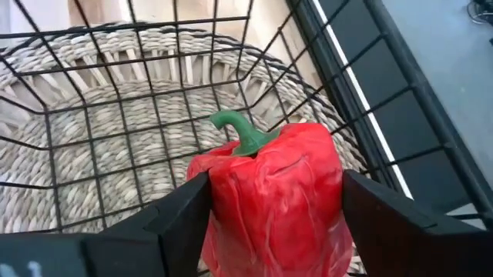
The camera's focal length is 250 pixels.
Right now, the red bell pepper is 28 mm from the gripper tips.
